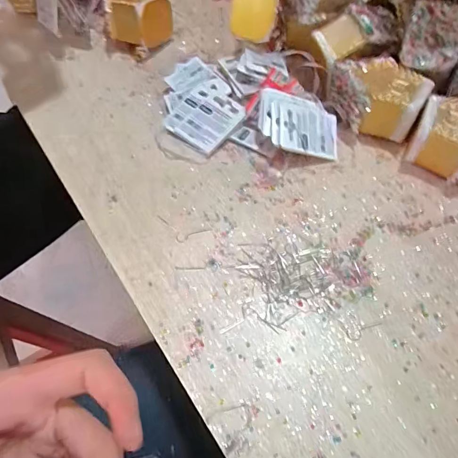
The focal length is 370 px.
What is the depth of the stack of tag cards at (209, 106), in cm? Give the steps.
Edge pixels: (165, 78), (229, 135)
True size ≈ 8.6 cm
Size in pixels = √((229 - 165)² + (135 - 78)²) = 86 px
Depth = focal length · true size / size in pixels = 370 · 8.6 / 86 = 37.0 cm
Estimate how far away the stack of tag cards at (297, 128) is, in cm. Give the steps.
Edge pixels: (258, 115), (336, 133)
True size ≈ 7.3 cm
Size in pixels = √((336 - 258)² + (133 - 115)²) = 80 px
Depth = focal length · true size / size in pixels = 370 · 7.3 / 80 = 33.8 cm
